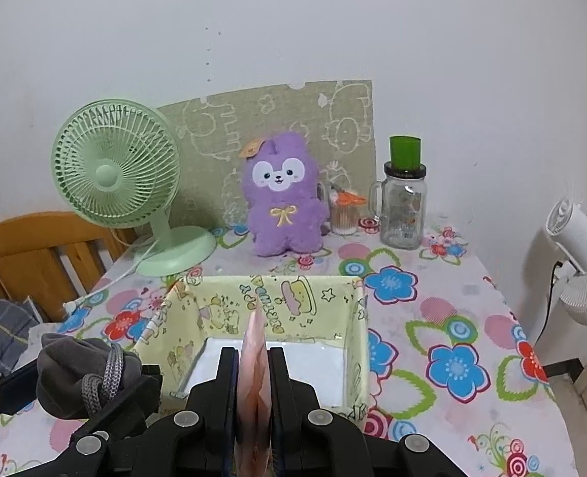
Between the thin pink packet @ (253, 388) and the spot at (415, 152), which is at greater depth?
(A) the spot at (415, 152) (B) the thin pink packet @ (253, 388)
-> (A) the spot at (415, 152)
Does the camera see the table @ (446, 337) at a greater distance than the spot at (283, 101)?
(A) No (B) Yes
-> (A) No
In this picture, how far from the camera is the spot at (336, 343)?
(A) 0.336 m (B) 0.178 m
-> (A) 0.336 m
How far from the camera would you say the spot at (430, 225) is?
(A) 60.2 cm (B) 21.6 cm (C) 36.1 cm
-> (A) 60.2 cm
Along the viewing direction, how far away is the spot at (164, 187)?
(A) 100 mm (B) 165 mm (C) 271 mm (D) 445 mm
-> (D) 445 mm
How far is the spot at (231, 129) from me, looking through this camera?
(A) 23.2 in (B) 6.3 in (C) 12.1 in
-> (A) 23.2 in
